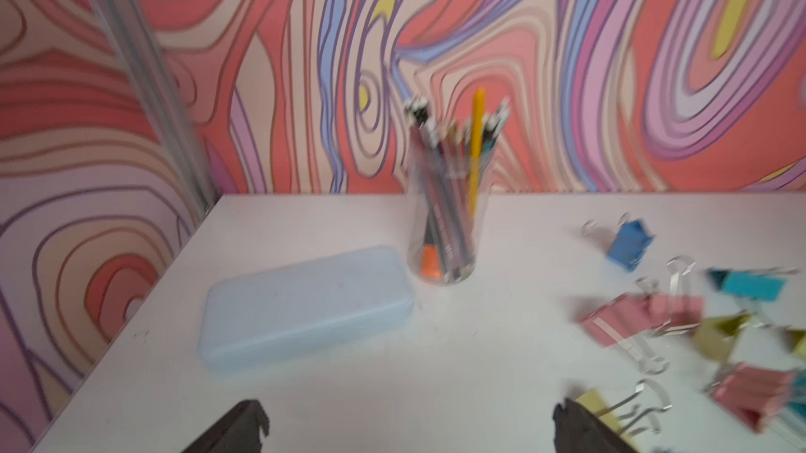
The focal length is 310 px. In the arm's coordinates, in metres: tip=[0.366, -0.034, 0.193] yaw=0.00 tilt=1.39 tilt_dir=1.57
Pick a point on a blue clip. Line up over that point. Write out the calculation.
Blue clip: at (632, 240)
Spot straight below the gripper: below the picture
Gap right in the picture ≈ 0.263 m
Gap up in the picture ≈ 0.243 m
Picture right, in the arm's axes = (cos(yaw), sin(yaw)) = (cos(0.00), sin(0.00)) = (1.000, 0.000)
Picture up, in the arm's axes = (-sin(yaw), cos(yaw)) = (0.000, 1.000)
Move = gap right × picture right + gap up × picture up = 0.263 × (1.000, 0.000) + 0.243 × (0.000, 1.000) = (0.263, 0.243) m
New position = tip + move = (0.366, -0.034) + (0.263, 0.243) = (0.629, 0.209) m
Distance to move = √(0.263² + 0.243²) = 0.358 m
Lined up before the move (within 0.02 m)? 0.358 ≥ 0.02, so no
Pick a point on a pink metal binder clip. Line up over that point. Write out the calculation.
Pink metal binder clip: at (619, 324)
Spot straight below the gripper: below the picture
Gap right in the picture ≈ 0.200 m
Gap up in the picture ≈ 0.142 m
Picture right, in the arm's axes = (cos(yaw), sin(yaw)) = (cos(0.00), sin(0.00)) = (1.000, 0.000)
Picture up, in the arm's axes = (-sin(yaw), cos(yaw)) = (0.000, 1.000)
Move = gap right × picture right + gap up × picture up = 0.200 × (1.000, 0.000) + 0.142 × (0.000, 1.000) = (0.200, 0.142) m
New position = tip + move = (0.366, -0.034) + (0.200, 0.142) = (0.566, 0.108) m
Distance to move = √(0.200² + 0.142²) = 0.245 m
Lined up before the move (within 0.02 m)? 0.245 ≥ 0.02, so no
